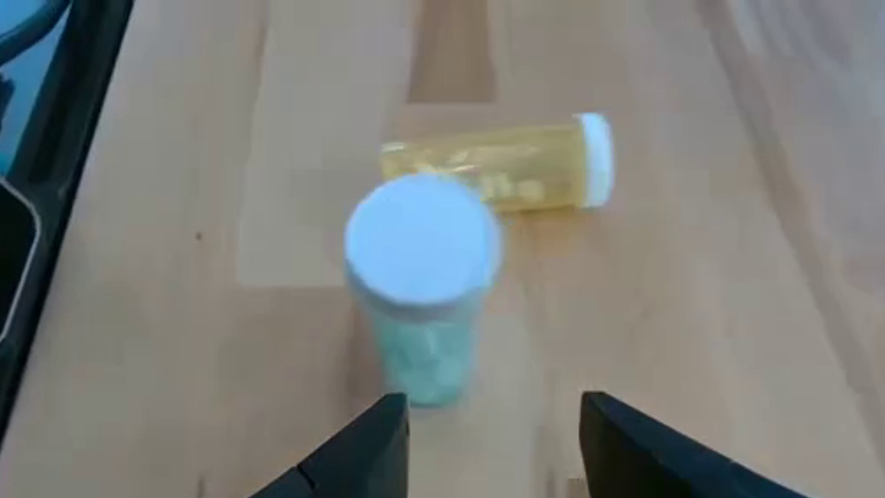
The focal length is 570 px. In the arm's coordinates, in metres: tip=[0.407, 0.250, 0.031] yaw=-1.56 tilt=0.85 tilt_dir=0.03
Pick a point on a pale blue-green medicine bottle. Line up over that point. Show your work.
Pale blue-green medicine bottle: pixel (424, 229)
Going straight down, the gripper lands at: (494, 460)
Offset right in the image ≈ -0.014 m
Offset up in the image ≈ 0.024 m
Image right, in the arm's axes = (cos(yaw), sin(yaw)) = (cos(-1.56), sin(-1.56)) = (0.011, -1.000)
Image up, in the arm's axes = (-sin(yaw), cos(yaw)) = (1.000, 0.011)
Move = offset right × image right + offset up × image up = -0.014 × (0.011, -1.000) + 0.024 × (1.000, 0.011) = (0.024, 0.014) m
New position = tip + move = (0.407, 0.250) + (0.024, 0.014) = (0.431, 0.264) m
Distance to move = √(0.024² + 0.014²) = 0.028 m
Already lined up (within 0.02 m)? 0.028 ≥ 0.02, so no
